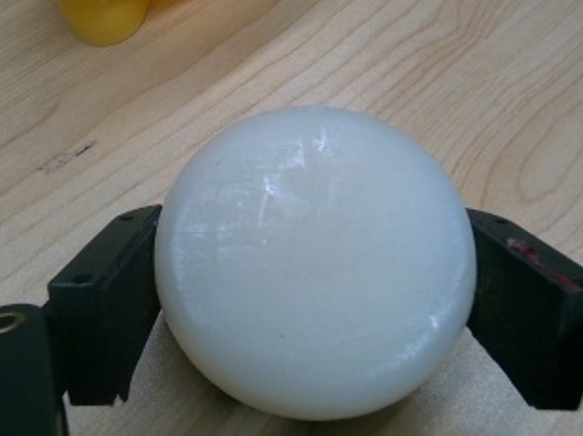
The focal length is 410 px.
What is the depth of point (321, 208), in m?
0.08
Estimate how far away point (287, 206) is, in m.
0.08
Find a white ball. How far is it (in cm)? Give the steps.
Location: (314, 242)
Endpoints: (155, 264), (474, 264)
Size in pixels = 474 - 155 = 319 px
True size ≈ 6.1 cm
Distance = focal length * true size / size in pixels = 410 * 6.1 / 319 = 7.8 cm
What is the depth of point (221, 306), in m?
0.07
